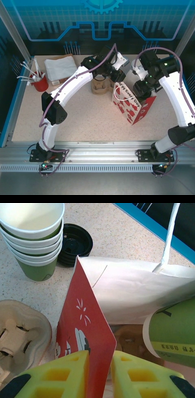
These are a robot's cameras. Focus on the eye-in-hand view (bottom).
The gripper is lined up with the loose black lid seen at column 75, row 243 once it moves 5.8 cm to the left and 2.4 cm up.
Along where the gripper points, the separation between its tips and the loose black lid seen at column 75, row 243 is 31.1 cm.
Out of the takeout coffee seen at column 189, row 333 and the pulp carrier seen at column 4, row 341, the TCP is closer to the takeout coffee.
